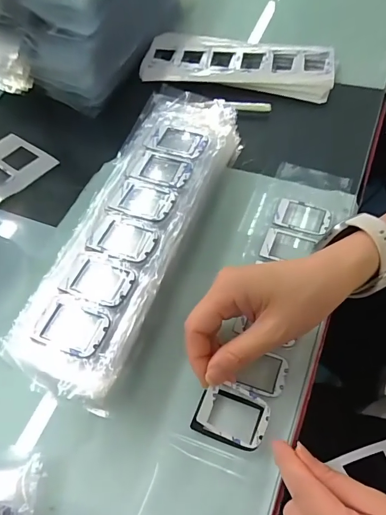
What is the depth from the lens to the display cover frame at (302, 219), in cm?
37.9
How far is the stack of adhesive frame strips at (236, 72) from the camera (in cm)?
49.6
